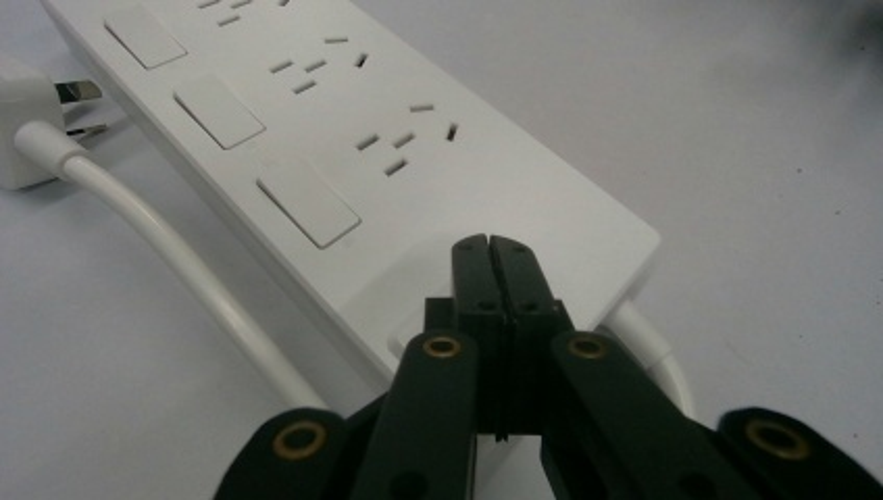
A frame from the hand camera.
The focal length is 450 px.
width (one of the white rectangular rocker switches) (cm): 1.4
